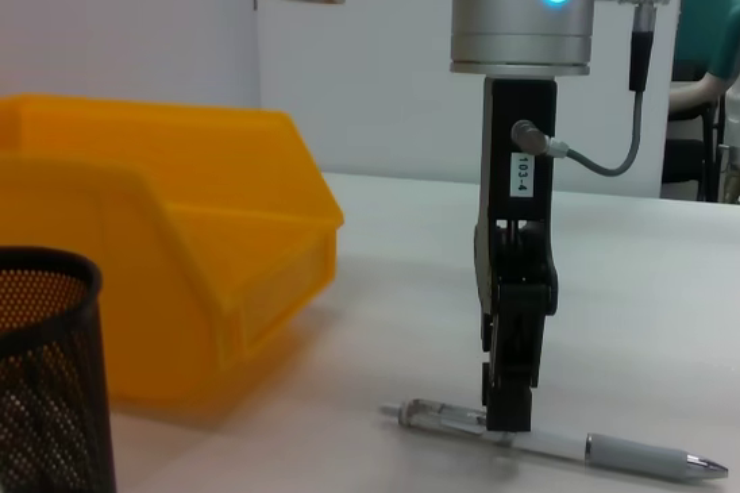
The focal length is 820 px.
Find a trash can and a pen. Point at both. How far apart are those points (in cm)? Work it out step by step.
Trash can: pixel (56, 428), depth ~ 24.7 cm
Pen: pixel (604, 451), depth ~ 33.8 cm
Difference across the image ~ 18.7 cm
Depth difference = 33.8 - 24.7 = 9.1 cm
Straight-line distance = sqrt(difference across the image**2 + depth difference**2) = sqrt(18.7**2 + 9.1**2) = 20.8 cm
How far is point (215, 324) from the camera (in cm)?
35.2
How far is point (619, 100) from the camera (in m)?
0.74
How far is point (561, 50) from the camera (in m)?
0.29
